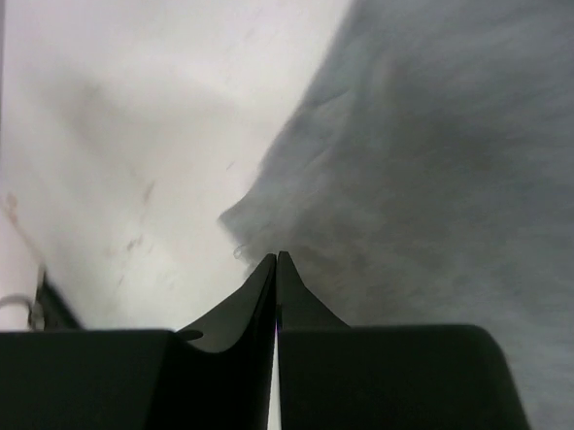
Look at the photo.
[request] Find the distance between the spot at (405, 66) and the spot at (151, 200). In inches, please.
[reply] 7.3 inches
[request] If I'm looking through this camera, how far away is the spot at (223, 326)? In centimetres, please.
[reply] 8.0 centimetres
